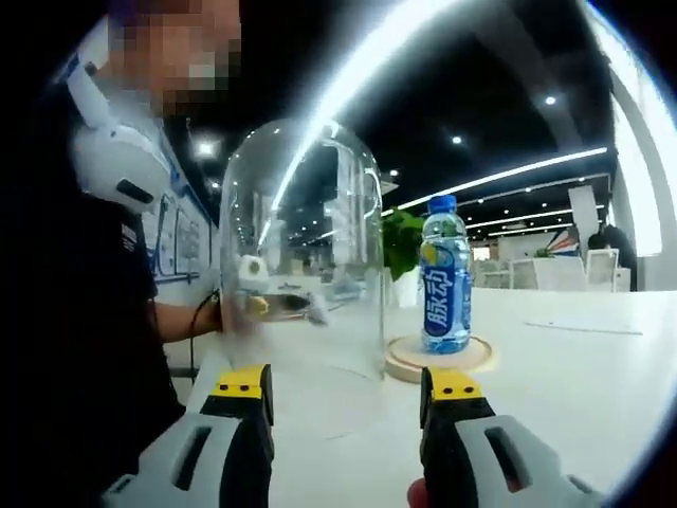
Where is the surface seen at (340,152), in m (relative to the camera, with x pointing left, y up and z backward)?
(0.006, 0.092, -0.175)

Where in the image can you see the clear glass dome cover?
(302, 254)

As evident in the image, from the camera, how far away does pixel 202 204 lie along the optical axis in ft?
13.804

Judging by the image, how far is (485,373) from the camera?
0.201 meters

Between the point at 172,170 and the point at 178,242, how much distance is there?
118.8cm

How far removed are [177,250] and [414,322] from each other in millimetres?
3767

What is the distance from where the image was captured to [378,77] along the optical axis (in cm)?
178.2

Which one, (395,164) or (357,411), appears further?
(395,164)

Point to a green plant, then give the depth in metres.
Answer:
(402,243), 0.633 metres

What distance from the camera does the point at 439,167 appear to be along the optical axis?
3472 mm

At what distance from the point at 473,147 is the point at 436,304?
140.61 inches

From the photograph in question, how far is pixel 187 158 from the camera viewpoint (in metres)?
2.709

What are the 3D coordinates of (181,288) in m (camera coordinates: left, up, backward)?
(2.796, -0.461, -2.990)

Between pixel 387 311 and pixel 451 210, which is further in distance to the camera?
pixel 387 311

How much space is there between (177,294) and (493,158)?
220.29 inches

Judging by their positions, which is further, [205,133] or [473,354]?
[205,133]

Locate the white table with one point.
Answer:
(592,370)

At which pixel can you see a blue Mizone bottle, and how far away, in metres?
(445,277), 0.252 metres

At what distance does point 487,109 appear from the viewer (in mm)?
1906

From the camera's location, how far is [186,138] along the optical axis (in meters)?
2.321

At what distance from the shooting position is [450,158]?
10.349ft
